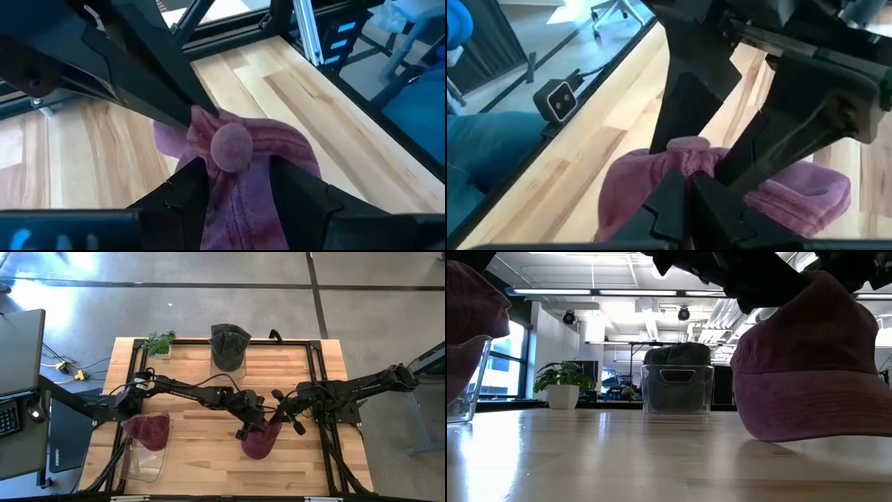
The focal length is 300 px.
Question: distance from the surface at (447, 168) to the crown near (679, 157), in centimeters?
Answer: The straight-line distance between the surface at (447, 168) and the crown near (679, 157) is 67.3 cm.

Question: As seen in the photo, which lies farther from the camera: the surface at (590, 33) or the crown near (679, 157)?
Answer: In terms of distance to the camera, between the surface at (590, 33) and the crown near (679, 157) the larger belongs to the surface at (590, 33).

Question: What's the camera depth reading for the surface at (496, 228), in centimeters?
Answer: In camera coordinates, the surface at (496, 228) has a depth of 31.2 cm.

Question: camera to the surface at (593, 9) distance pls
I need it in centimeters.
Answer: The surface at (593, 9) lies at roughly 271.6 cm from the camera.

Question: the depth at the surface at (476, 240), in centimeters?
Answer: The camera sees the surface at (476, 240) at a depth of 30.5 cm.

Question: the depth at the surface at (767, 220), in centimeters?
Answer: Measured from the camera, the surface at (767, 220) is 6.8 cm away.

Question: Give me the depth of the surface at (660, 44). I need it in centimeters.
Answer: Along the camera's viewing axis, the surface at (660, 44) is 54.0 cm out.

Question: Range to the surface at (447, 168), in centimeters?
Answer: The camera sees the surface at (447, 168) at a depth of 60.1 cm.

